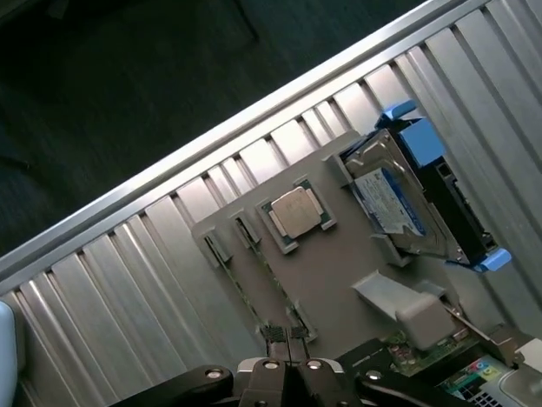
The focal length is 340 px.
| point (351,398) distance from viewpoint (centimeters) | 8.6 |
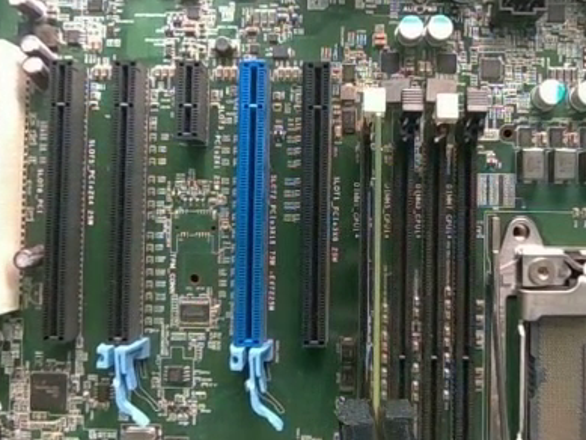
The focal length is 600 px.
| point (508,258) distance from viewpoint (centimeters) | 18.9 |
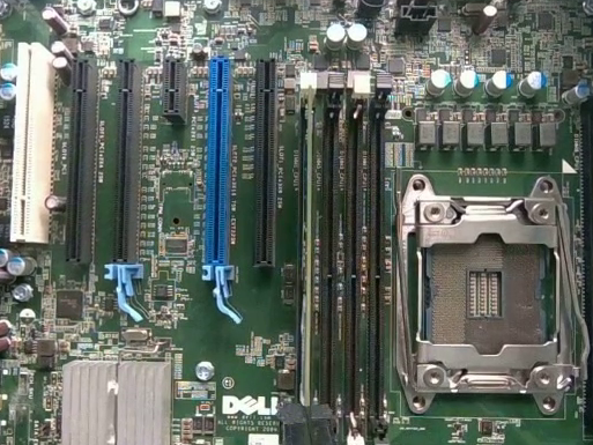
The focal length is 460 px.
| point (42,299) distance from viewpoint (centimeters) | 19.9 |
